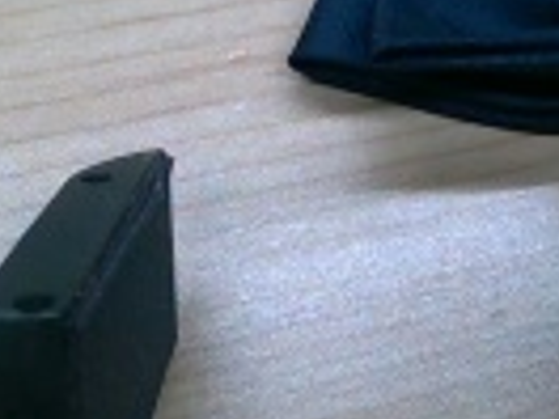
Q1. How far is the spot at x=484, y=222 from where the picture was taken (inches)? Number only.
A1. 4.5

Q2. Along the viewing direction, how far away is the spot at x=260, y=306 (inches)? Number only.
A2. 4.4

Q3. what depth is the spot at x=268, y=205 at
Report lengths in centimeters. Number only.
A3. 11.7

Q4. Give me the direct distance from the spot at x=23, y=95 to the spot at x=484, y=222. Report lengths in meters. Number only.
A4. 0.064

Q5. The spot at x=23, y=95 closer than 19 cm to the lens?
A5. yes

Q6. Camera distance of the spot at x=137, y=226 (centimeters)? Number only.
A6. 8.2

